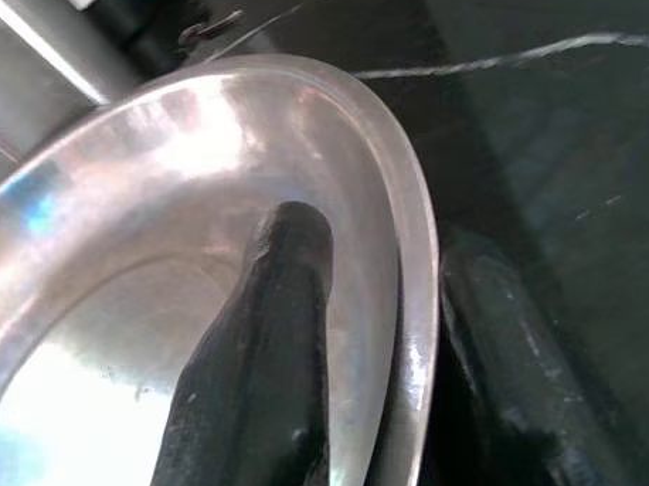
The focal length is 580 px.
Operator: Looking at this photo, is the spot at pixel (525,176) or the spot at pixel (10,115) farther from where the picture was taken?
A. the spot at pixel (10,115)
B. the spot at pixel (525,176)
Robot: A
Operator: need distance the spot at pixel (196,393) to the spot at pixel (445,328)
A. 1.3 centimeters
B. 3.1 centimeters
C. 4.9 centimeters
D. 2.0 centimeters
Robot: B
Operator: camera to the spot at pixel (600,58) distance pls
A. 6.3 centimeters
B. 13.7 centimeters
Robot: B
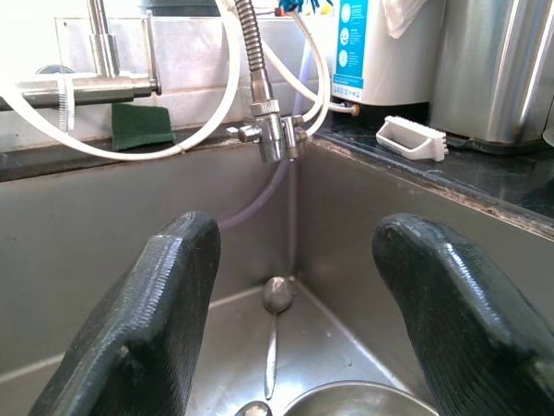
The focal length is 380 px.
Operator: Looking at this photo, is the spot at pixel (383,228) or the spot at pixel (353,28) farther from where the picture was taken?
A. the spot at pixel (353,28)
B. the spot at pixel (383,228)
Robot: A
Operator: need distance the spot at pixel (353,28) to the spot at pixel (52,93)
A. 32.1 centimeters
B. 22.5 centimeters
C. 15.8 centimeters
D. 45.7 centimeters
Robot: A
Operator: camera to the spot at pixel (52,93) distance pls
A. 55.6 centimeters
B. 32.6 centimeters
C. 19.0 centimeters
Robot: B
